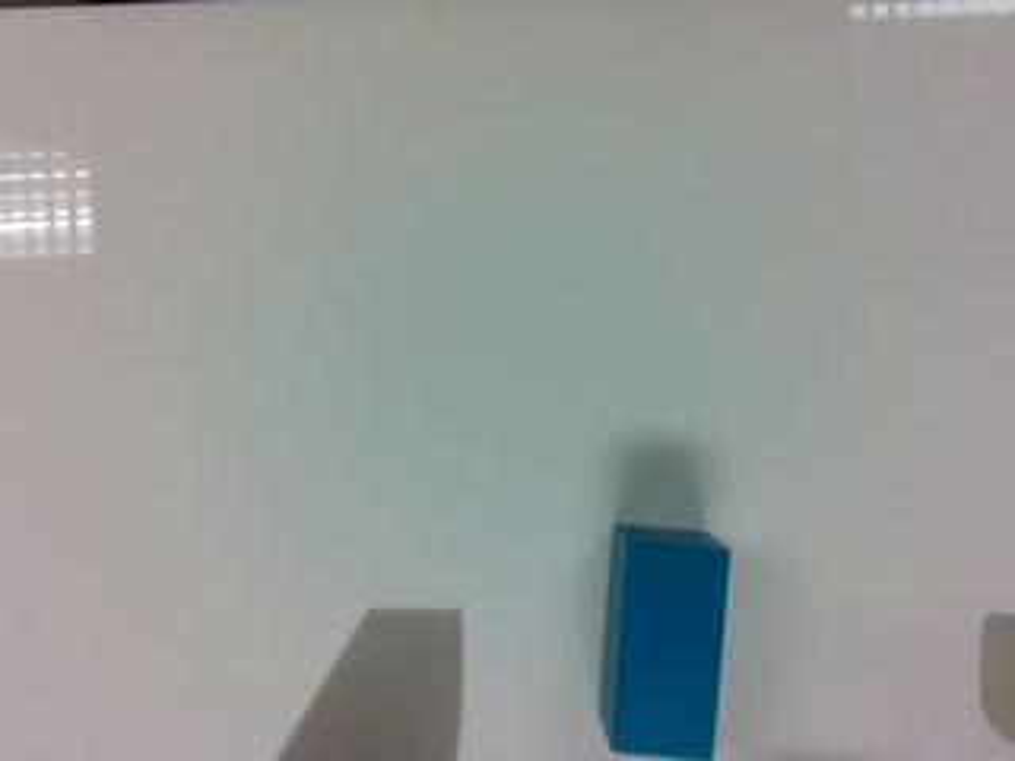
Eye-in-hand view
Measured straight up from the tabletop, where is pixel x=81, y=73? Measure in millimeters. approximately 0 mm
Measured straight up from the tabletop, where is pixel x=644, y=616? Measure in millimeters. approximately 25 mm
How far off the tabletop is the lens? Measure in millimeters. approximately 297 mm
